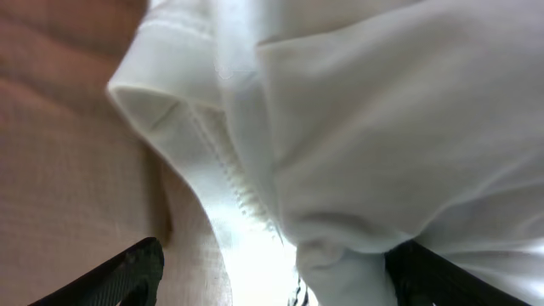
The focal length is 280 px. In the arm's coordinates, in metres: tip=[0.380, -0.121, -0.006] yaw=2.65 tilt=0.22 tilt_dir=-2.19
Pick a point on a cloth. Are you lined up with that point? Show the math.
Cloth: at (346, 110)
Spot straight below the gripper: (271, 245)
Error right in the image ≈ 0.022 m
Error up in the image ≈ 0.048 m
Image right, in the arm's axes = (cos(yaw), sin(yaw)) = (cos(2.65), sin(2.65)) = (-0.882, 0.472)
Image up, in the arm's axes = (-sin(yaw), cos(yaw)) = (-0.472, -0.882)
Move = error right × image right + error up × image up = 0.022 × (-0.882, 0.472) + 0.048 × (-0.472, -0.882) = (-0.042, -0.032) m
Target = tip + move = (0.380, -0.121) + (-0.042, -0.032) = (0.338, -0.153) m
Length of the move = √((-0.042)² + (-0.032)²) = 0.053 m
Lined up (within 0.02 m)? 0.053 ≥ 0.02, so no
